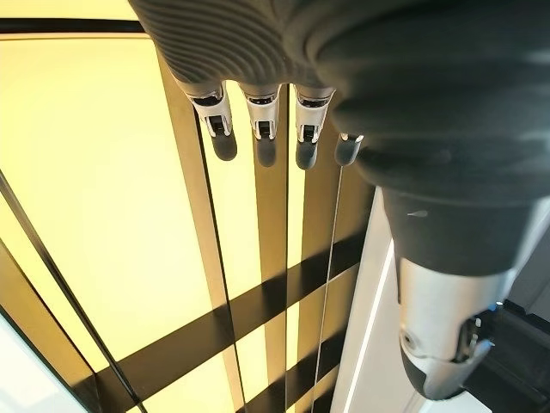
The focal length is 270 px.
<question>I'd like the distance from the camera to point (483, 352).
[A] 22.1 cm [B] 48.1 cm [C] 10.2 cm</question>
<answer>[C]</answer>
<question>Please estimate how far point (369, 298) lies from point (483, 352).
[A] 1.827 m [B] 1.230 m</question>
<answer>[B]</answer>
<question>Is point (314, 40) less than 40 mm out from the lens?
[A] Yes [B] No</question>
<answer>[B]</answer>
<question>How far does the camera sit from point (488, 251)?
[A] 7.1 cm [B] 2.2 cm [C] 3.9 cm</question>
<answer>[A]</answer>
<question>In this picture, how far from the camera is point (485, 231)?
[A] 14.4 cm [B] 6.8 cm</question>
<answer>[B]</answer>
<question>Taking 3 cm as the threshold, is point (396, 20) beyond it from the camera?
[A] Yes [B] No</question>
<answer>[A]</answer>
